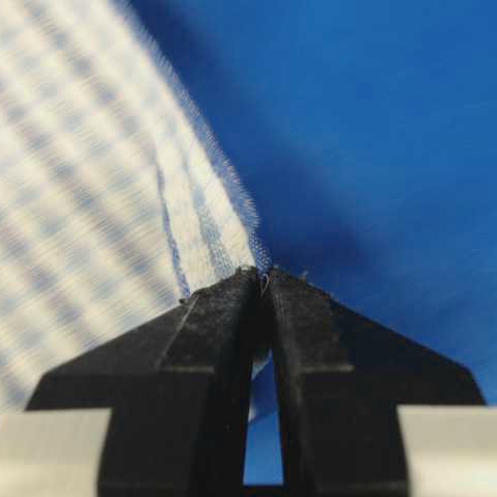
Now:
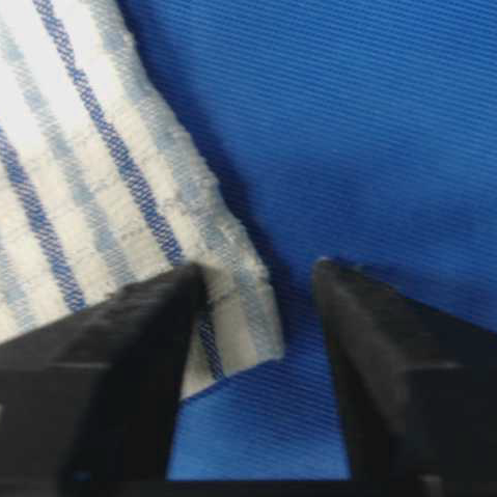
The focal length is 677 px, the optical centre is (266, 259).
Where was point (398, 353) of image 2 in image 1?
on the gripper
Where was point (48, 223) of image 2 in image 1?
out of view
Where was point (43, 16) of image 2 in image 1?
out of view
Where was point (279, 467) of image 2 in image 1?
out of view
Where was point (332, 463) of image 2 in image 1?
out of view
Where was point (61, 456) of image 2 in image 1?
on the gripper
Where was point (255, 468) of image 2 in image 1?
out of view
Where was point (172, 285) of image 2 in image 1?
on the gripper
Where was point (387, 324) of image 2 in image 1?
on the gripper
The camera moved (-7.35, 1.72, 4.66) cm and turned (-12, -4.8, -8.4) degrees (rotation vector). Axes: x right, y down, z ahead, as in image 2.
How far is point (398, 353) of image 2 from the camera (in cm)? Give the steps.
Same point in image 1: it moves with the camera, so can't triangulate
Depth by eye ≈ 10.1 cm
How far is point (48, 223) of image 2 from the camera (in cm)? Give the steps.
Same point in image 1: out of view, so can't triangulate
Depth by eye ≈ 17.2 cm
